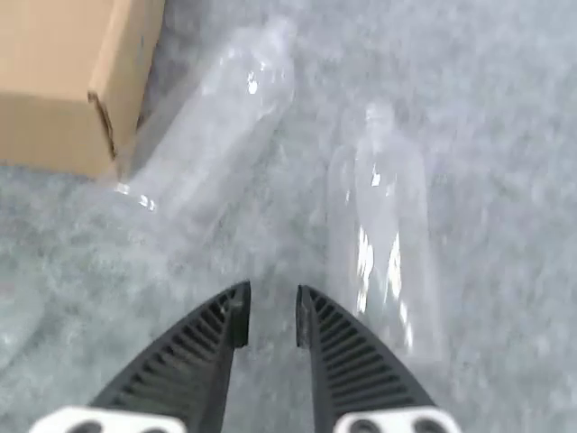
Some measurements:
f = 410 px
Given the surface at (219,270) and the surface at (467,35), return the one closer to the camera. It's the surface at (219,270).
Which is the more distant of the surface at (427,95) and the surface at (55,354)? The surface at (427,95) is farther.
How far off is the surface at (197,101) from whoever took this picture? It's 18.1 cm away.
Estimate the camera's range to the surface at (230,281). It's about 16.0 cm away.
